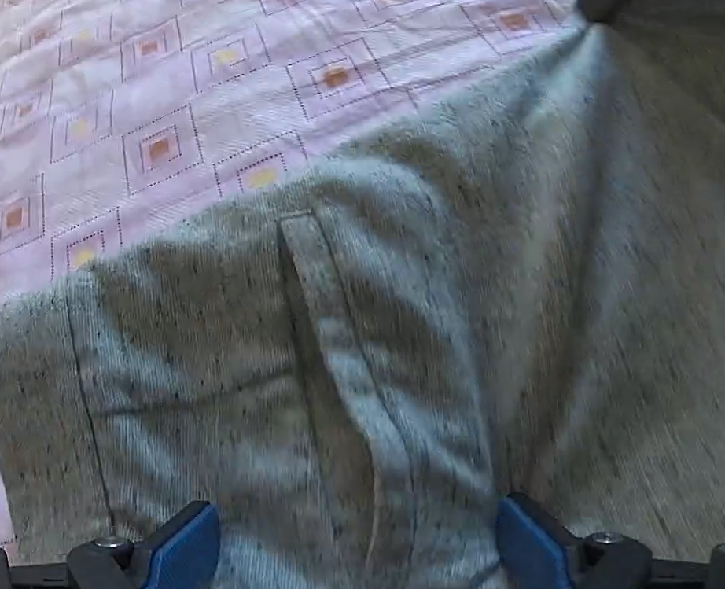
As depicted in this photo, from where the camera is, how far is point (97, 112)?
0.257 m

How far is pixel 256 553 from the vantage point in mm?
133

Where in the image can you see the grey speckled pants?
[553,304]

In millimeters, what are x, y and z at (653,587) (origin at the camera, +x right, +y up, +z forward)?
(49, -47, 79)

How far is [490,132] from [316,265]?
68 millimetres

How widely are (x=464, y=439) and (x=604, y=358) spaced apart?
4.1cm

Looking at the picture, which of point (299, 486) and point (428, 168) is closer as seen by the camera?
point (299, 486)

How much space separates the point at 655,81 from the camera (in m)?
0.180

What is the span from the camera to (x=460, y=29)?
22.3 centimetres

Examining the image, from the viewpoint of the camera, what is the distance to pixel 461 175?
0.522 feet

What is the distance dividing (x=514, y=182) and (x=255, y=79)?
130mm

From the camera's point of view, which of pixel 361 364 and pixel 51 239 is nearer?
pixel 361 364

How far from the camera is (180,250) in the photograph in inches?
5.75

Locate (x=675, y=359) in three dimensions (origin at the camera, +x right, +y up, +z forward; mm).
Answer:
(80, -15, 134)

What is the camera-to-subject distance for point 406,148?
0.528 ft

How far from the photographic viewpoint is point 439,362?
135mm

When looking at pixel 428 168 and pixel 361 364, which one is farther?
pixel 428 168

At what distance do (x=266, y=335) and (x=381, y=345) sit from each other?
0.028m
